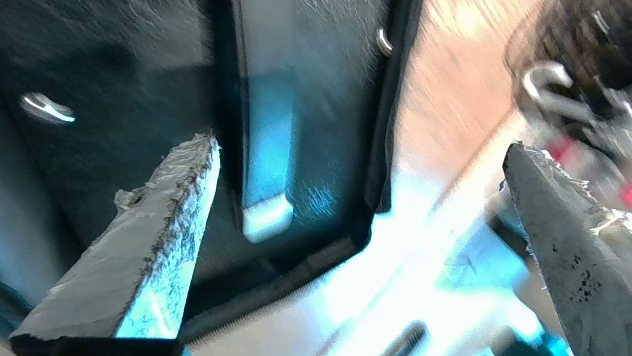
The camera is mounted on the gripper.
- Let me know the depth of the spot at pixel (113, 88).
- 9.9 in
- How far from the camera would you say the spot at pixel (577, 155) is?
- 26.2 in
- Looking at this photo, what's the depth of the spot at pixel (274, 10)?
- 10.2 in
